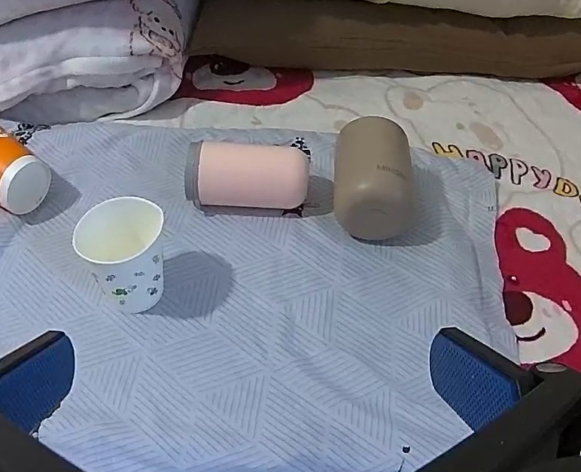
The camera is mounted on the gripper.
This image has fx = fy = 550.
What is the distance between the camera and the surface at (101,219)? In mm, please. Approx. 428 mm.
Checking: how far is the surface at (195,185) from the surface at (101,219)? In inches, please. Approx. 4.2 in.
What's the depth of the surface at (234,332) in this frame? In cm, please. Approx. 45.4 cm.
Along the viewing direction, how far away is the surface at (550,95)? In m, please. Approx. 0.723 m.
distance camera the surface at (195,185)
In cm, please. Approx. 50.8 cm.
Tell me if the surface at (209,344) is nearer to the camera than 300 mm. No.
